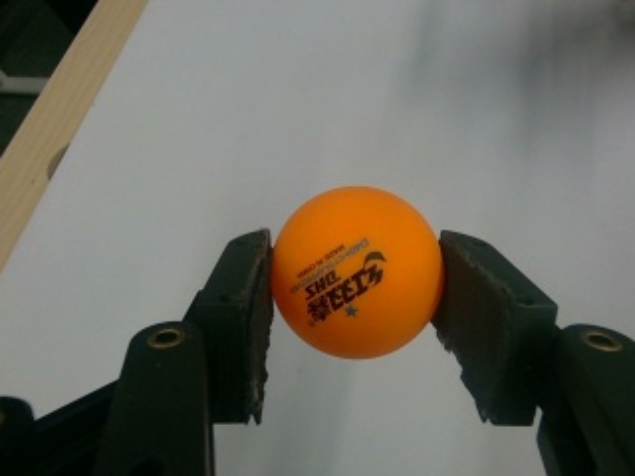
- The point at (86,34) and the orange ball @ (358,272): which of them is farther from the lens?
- The point at (86,34)
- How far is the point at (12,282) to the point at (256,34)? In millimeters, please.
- Roughly 289 mm
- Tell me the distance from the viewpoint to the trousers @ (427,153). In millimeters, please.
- Not found
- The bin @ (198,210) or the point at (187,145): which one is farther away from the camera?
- Not in this picture
